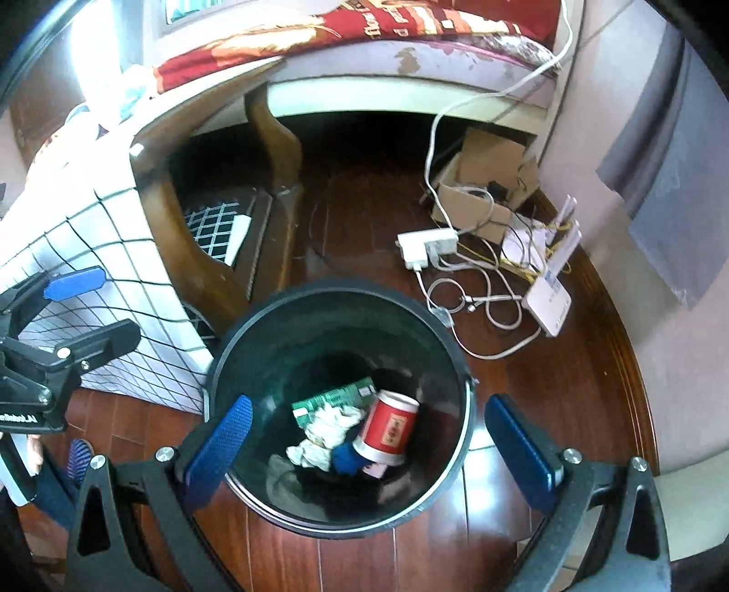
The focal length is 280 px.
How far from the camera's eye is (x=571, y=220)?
606 mm

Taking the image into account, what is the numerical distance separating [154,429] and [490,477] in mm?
621

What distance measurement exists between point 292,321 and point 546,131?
0.884 meters

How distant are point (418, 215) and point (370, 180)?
22.0cm

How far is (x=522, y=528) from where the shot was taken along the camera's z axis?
0.323m

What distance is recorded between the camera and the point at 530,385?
46.9 centimetres

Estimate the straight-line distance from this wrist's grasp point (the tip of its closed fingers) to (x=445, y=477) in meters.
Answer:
0.118

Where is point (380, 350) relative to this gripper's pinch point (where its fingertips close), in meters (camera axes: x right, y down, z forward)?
(0.015, 0.010, 0.230)

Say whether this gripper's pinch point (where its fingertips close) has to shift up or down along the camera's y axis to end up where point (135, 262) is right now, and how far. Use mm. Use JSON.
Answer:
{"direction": "up", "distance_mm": 76}

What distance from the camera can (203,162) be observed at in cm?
65.5

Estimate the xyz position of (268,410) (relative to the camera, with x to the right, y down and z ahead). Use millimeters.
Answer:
(-146, 140, 375)

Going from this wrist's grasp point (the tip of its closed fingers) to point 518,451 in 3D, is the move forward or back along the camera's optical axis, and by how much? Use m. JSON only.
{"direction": "back", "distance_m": 0.053}

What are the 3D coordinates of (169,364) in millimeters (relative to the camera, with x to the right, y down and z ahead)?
(-222, 57, 253)

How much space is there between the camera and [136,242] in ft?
0.462

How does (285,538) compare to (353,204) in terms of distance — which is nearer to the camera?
(285,538)

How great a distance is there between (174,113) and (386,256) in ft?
1.772

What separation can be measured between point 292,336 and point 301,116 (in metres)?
0.640

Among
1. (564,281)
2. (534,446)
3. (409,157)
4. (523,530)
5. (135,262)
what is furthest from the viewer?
(409,157)

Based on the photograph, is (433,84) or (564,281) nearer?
(433,84)

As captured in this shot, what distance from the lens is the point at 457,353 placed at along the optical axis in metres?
0.243

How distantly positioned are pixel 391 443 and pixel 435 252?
42.3 centimetres

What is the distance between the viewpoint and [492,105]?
53.8 cm

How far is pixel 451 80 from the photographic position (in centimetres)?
48.3

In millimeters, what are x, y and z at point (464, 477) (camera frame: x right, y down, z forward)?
(160, 271, 387)

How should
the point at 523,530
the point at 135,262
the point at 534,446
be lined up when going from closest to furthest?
1. the point at 534,446
2. the point at 135,262
3. the point at 523,530

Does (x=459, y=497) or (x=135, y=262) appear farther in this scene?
(x=459, y=497)

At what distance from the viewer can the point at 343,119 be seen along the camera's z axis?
785 mm
